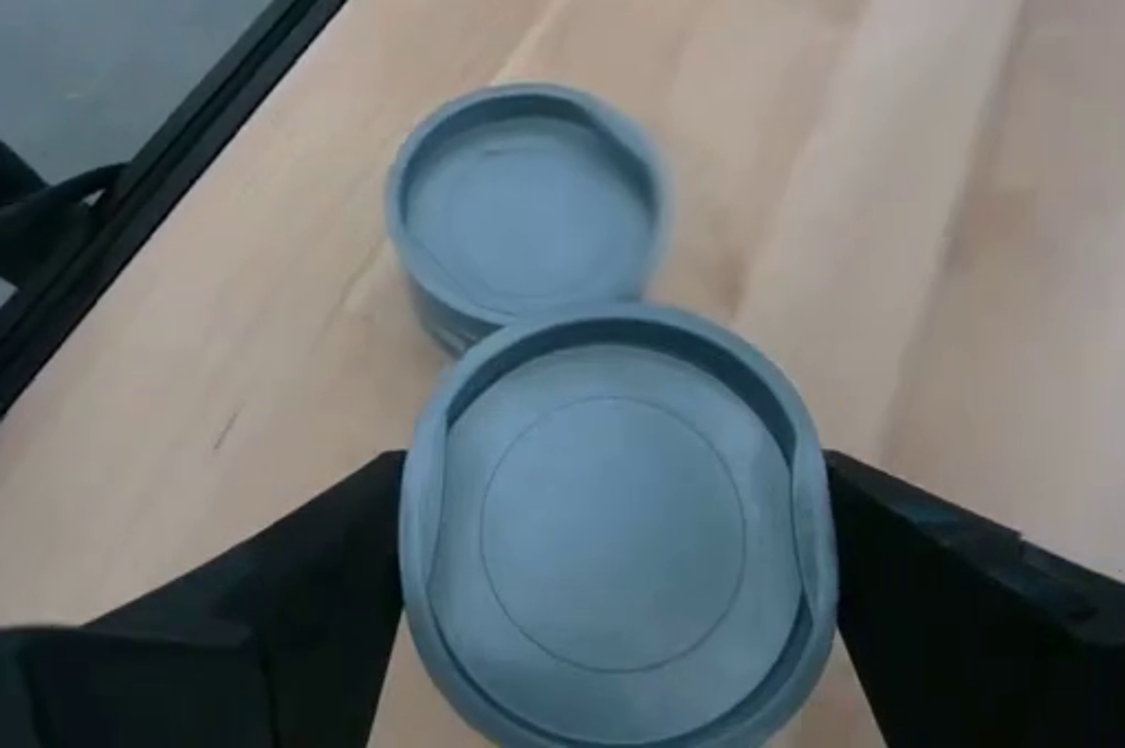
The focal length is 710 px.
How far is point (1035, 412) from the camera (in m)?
0.179
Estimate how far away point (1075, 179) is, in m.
0.209
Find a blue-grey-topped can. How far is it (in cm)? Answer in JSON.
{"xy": [527, 190], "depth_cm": 17.1}
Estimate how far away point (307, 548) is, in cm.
7.2
